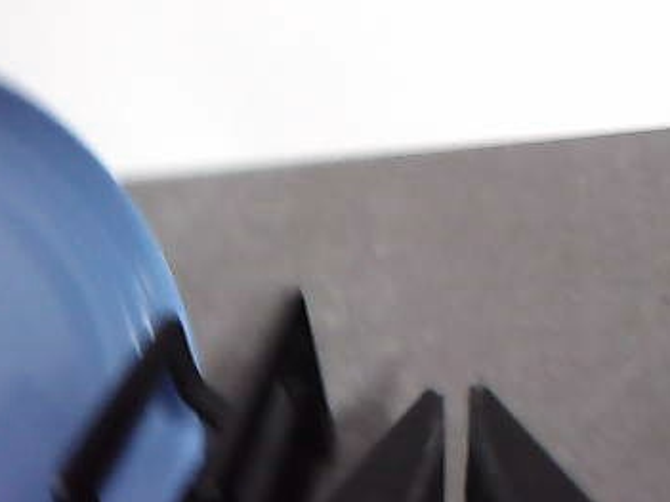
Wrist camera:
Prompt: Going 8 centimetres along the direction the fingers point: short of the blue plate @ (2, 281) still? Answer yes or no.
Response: Yes.

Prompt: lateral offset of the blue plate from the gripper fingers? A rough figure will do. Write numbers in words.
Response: Seventeen centimetres left.

